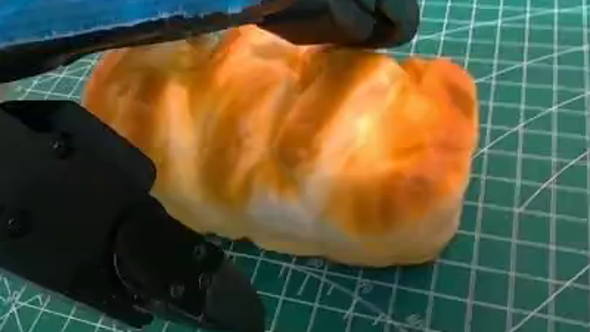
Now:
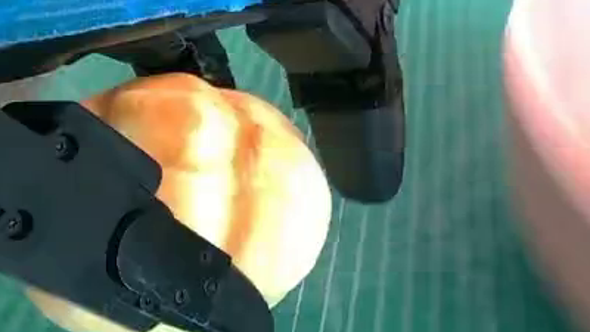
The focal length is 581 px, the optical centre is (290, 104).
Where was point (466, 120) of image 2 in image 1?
[579, 210]
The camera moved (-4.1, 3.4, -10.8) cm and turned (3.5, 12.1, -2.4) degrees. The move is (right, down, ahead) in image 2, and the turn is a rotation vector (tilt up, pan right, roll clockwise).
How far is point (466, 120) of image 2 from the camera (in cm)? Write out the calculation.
Match in image 1: (579, 210)
Lens distortion: small
With the camera's turn undone = (579, 210) rotated by (-3.5, -12.1, 2.4) degrees = (436, 247)
Disparity in y = 247 - 120 = 127 px
Pixels from centre = 247 - 104 = 143 px
Depth = (focal length × move down - pixels from centre × move ahead) / disparity = (581 × 3.4 - 143 × (-10.8)) / 127 = (1975.4 - (-1544.4)) / 127 = 3519.8 / 127 = 27.7 cm
